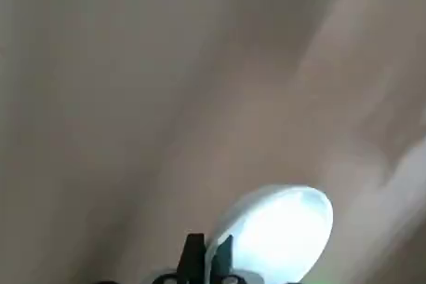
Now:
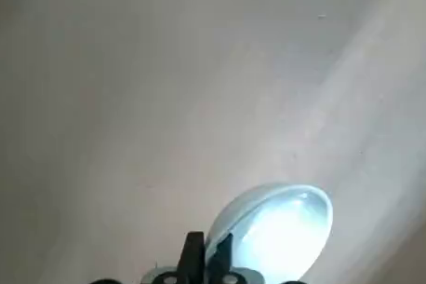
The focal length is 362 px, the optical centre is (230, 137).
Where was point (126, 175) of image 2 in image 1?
[263, 148]
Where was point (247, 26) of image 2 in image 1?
[357, 35]
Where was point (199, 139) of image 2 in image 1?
[315, 119]
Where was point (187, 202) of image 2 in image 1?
[300, 165]
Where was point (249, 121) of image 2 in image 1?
[350, 103]
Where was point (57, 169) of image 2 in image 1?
[220, 146]
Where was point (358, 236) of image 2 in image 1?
[418, 185]
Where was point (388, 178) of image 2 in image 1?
out of view
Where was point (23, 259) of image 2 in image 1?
[190, 211]
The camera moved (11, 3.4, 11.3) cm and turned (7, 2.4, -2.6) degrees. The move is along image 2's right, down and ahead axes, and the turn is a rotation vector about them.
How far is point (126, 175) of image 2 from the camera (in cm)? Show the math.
Same point in image 1: (263, 148)
Lens distortion: small
Without the rotation = (263, 148) rotated by (-7, -2.4, 2.6) degrees = (246, 194)
Parallax in x = 246 - 126 = 120 px
Pixels from centre = 246 - 230 = 16 px
Depth = (focal length * move right - pixels from centre * move ahead) / parallax = (362 * 11 - 16 * 11.3) / 120 = (3982 - 180.8) / 120 = 3801.2 / 120 = 31.7 cm
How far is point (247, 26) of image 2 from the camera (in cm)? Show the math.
Same point in image 1: (357, 35)
Lens distortion: small
Without the rotation = (357, 35) rotated by (-7, -2.4, 2.6) degrees = (341, 88)
Parallax in x = 341 - 247 = 94 px
Pixels from centre = 341 - 230 = 111 px
Depth = (focal length * move right - pixels from centre * move ahead) / parallax = (362 * 11 - 111 * 11.3) / 94 = (3982 - 1254.3) / 94 = 2727.7 / 94 = 29.0 cm
